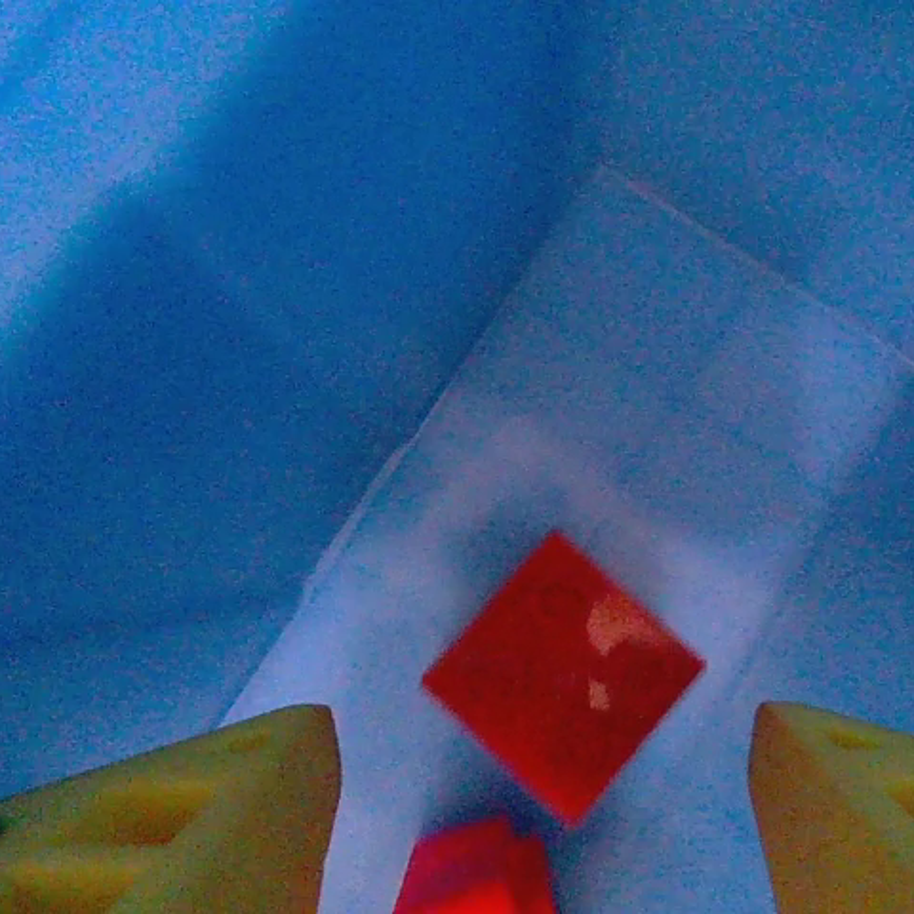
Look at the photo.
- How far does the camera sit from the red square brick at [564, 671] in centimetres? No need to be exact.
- approximately 11 cm
